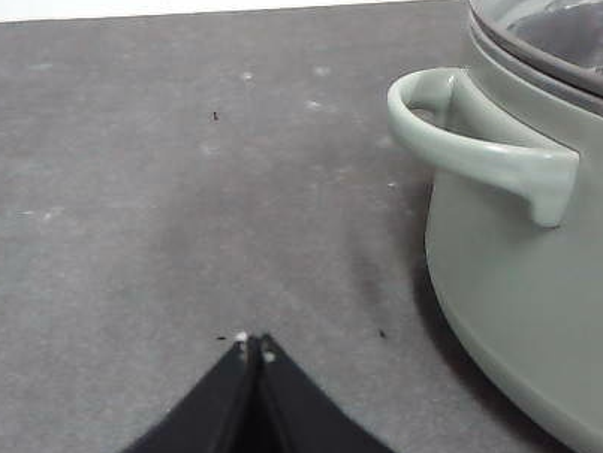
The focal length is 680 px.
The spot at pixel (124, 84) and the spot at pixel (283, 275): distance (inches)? About 11.7 inches.
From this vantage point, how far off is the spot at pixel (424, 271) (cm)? About 35.0 centimeters.
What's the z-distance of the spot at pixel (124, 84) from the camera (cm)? About 56.5 centimeters.
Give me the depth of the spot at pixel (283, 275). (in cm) About 34.7 centimeters.
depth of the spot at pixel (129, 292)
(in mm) About 335 millimeters.
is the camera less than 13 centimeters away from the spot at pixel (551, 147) Nope.
